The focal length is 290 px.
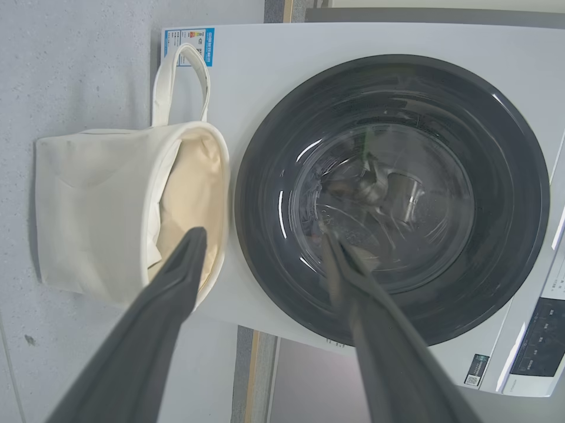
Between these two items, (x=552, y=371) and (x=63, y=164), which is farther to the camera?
(x=552, y=371)

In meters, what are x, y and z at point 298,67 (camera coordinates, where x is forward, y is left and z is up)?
(0.483, -0.026, 0.242)

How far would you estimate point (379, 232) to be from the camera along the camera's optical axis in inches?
21.47

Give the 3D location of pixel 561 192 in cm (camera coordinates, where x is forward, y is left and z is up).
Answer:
(44.0, -42.5, 2.9)

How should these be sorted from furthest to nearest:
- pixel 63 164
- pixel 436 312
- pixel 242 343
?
pixel 242 343 → pixel 436 312 → pixel 63 164

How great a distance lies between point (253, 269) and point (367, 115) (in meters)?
0.337

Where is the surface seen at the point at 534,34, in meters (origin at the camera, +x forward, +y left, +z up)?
(0.388, -0.348, 0.244)

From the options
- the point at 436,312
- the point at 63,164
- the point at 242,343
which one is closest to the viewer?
the point at 63,164

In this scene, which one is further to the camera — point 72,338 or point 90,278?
point 72,338

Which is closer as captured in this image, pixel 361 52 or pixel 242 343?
pixel 361 52

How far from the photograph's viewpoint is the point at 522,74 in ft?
1.329

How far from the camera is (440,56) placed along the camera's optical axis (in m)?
0.423

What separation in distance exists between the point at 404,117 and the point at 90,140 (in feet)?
1.483

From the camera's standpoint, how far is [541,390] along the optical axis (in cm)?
51.1

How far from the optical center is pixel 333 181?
0.546 metres

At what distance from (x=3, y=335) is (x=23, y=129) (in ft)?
0.993

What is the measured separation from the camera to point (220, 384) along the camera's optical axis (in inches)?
53.57

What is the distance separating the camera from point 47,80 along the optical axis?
0.405 metres

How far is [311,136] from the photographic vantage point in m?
0.498

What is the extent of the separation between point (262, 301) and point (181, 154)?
33.9 centimetres

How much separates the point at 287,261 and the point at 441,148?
1.060 feet

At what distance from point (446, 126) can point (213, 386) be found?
135.9 centimetres

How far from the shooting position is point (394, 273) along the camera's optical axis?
20.43 inches
